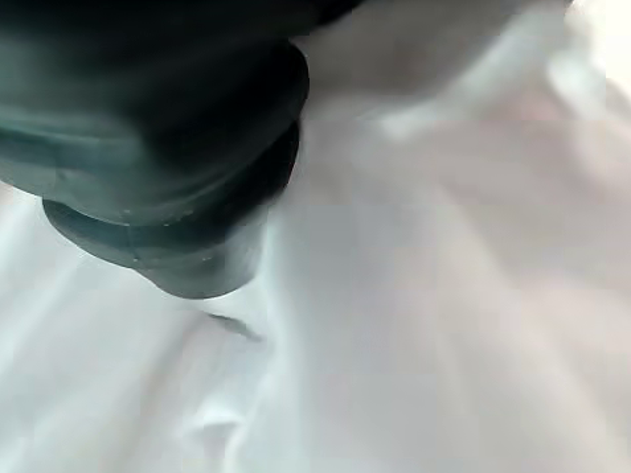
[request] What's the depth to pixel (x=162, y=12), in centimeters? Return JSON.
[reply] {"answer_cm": 13.3}
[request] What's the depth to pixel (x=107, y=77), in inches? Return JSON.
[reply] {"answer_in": 5.3}
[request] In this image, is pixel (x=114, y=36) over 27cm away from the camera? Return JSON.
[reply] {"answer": false}
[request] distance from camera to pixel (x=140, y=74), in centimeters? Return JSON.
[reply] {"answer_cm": 13.9}
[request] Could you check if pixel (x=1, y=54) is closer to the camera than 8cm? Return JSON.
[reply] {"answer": false}
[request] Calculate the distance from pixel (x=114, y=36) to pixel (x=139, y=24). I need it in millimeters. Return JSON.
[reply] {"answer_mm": 8}
